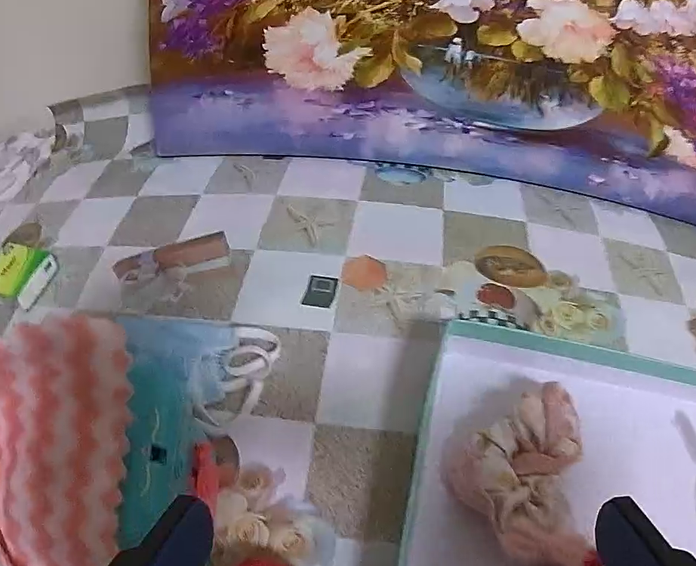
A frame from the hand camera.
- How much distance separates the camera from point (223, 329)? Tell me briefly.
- Approximately 27.1 centimeters.
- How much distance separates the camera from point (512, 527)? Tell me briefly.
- Approximately 17.2 centimeters.
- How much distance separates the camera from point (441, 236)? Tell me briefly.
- Approximately 33.4 centimeters.
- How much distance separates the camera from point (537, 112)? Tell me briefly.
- Approximately 34.4 centimeters.
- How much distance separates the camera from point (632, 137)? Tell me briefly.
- Approximately 33.4 centimeters.
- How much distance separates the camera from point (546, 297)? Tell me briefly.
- Approximately 29.7 centimeters.
